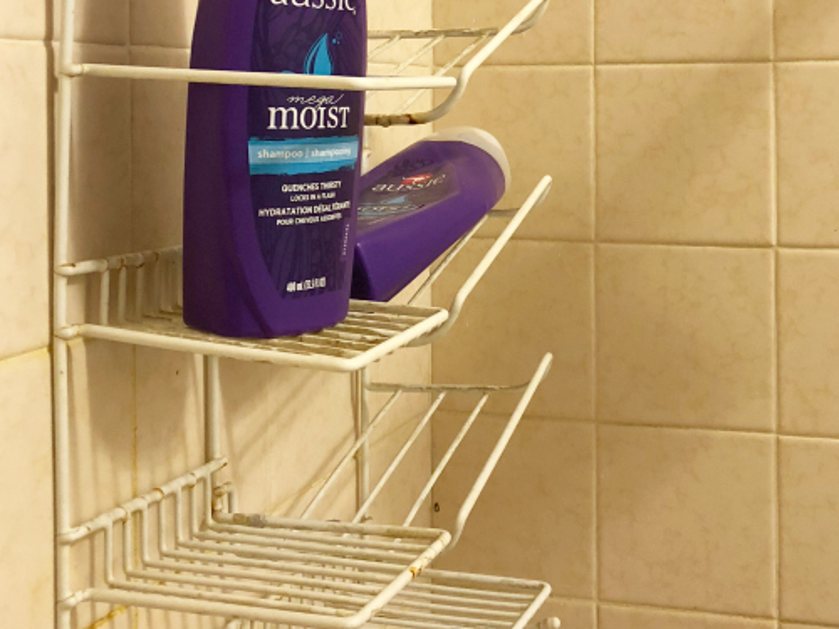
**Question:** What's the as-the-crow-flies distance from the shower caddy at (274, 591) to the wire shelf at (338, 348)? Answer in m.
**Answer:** about 0.091 m

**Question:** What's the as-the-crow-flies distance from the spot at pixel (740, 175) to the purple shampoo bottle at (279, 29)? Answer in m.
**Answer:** about 0.346 m

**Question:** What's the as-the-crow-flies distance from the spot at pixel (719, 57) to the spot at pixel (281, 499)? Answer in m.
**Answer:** about 0.314 m

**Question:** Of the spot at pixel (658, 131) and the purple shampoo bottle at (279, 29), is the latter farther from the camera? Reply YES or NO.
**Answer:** NO

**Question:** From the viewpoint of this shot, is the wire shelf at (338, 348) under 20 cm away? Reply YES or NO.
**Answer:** NO

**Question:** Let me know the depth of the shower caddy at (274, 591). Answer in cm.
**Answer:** about 56.0 cm

